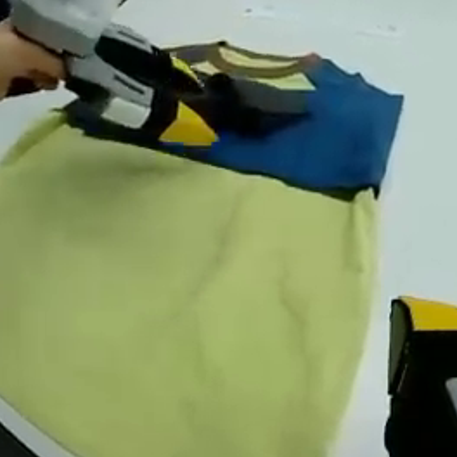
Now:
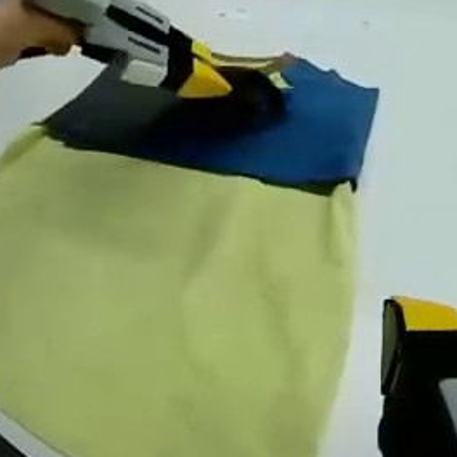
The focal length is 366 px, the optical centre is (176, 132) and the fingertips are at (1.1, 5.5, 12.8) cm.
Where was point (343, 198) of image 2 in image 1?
[365, 204]
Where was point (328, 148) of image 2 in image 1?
[351, 153]
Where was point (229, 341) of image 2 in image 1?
[240, 344]
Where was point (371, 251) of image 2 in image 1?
[389, 258]
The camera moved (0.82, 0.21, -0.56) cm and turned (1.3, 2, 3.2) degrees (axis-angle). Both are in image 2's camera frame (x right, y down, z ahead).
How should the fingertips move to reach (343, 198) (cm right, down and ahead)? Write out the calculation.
In image 1: (365, 204)
Lens distortion: too large to triangulate
Estimated depth ≈ 23.9 cm
Right of the camera ≈ 12.0 cm
Down from the camera ≈ 4.7 cm
From the fingertips = (right, down, depth) - fingertips = (12.0, 4.7, 23.9) - (1.1, 5.5, 12.8) = (10.9, -0.8, 11.1) cm
Would closing now pinch that exact spot? no
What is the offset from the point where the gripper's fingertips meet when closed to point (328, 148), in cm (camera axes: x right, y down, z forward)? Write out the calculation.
In image 1: (351, 153)
Lens distortion: too large to triangulate
Estimated depth ≈ 28.5 cm
Right of the camera ≈ 12.6 cm
Down from the camera ≈ 1.3 cm
From the fingertips = (right, down, depth) - fingertips = (12.6, 1.3, 28.5) - (1.1, 5.5, 12.8) = (11.5, -4.2, 15.7) cm
Would closing now pinch that exact spot? no
